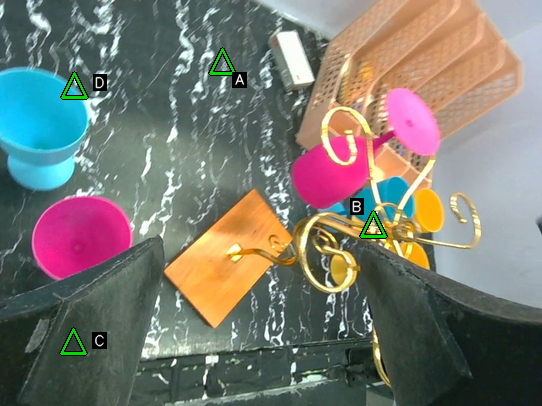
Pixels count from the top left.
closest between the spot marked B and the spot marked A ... spot marked B
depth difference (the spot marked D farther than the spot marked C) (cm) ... 39.9
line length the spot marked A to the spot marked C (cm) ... 63.1
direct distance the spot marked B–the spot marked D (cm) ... 46.0
